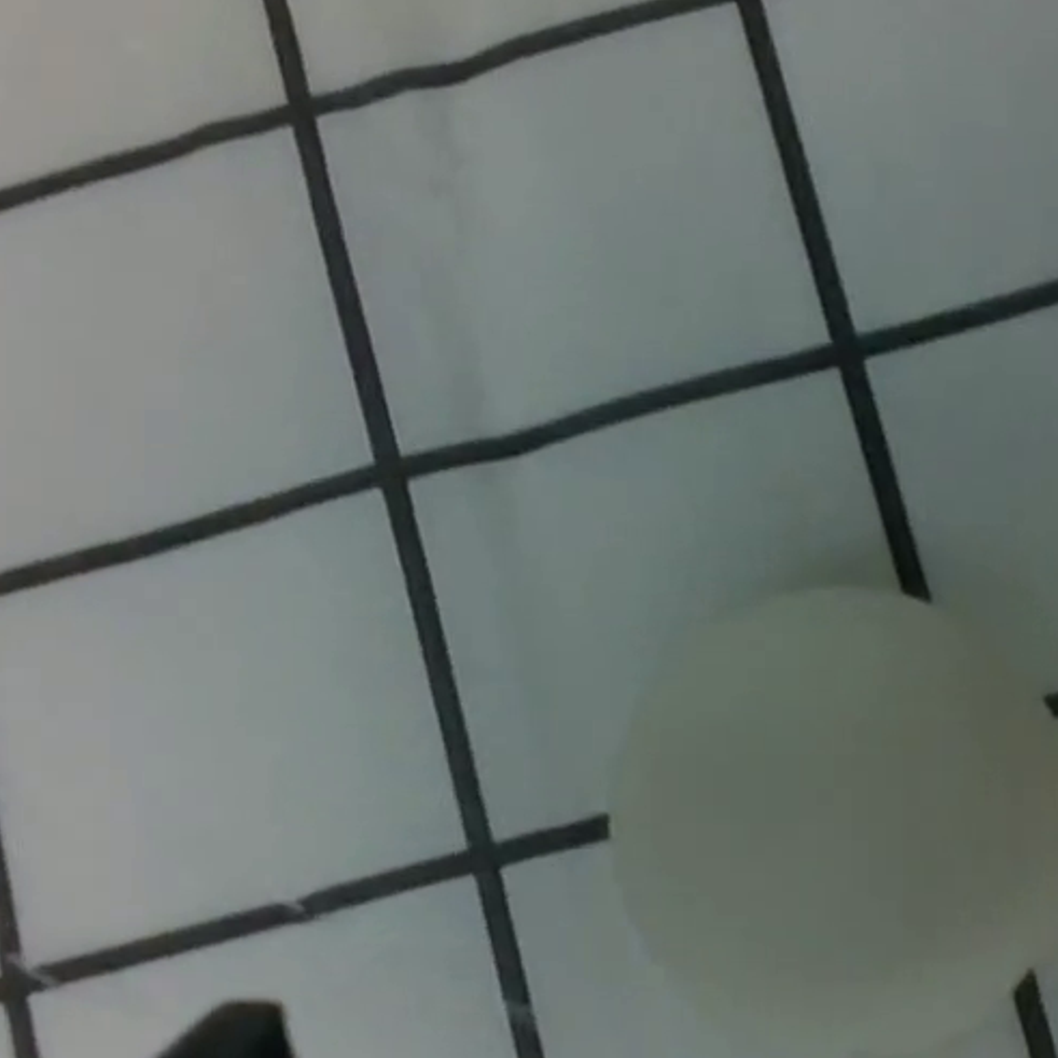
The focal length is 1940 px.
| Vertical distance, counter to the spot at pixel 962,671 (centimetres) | 1.6 |
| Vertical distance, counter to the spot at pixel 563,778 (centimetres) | 0.0 |
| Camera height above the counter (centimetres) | 18.7 |
